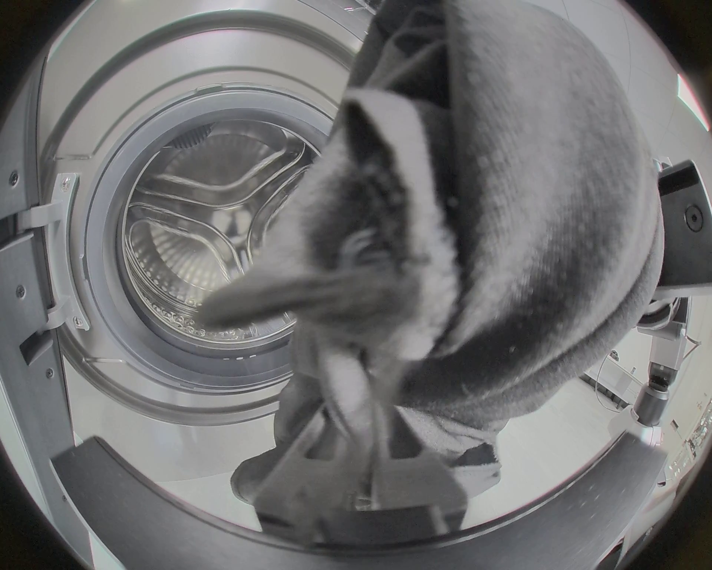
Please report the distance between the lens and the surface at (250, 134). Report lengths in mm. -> 312 mm
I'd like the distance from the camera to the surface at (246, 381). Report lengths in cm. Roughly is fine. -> 21 cm
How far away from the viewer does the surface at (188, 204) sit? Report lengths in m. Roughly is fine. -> 0.30 m
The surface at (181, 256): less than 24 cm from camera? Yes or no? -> no
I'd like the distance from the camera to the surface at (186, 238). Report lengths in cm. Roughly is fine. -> 32 cm
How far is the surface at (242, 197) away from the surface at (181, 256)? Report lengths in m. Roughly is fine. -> 0.19 m
